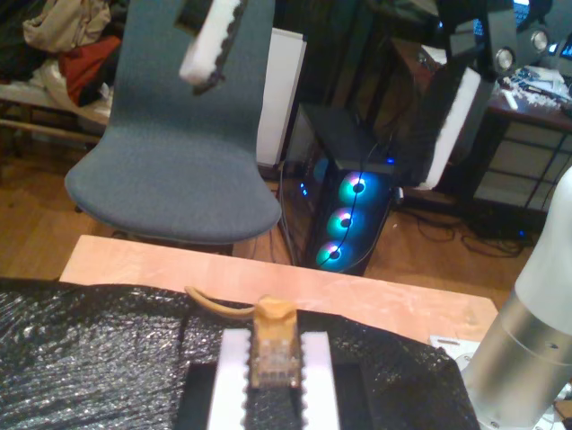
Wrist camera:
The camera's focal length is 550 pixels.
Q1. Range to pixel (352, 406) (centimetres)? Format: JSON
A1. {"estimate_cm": 12}

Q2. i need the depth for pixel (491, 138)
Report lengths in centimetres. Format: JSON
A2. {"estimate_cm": 237}

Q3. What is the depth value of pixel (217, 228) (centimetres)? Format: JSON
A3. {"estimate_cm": 130}

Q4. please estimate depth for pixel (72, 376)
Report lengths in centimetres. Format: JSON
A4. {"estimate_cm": 47}

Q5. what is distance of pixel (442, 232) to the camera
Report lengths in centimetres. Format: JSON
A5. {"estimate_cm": 256}

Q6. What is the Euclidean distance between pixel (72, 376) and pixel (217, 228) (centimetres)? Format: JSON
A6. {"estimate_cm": 84}

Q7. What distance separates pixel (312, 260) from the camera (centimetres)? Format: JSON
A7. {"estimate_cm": 190}

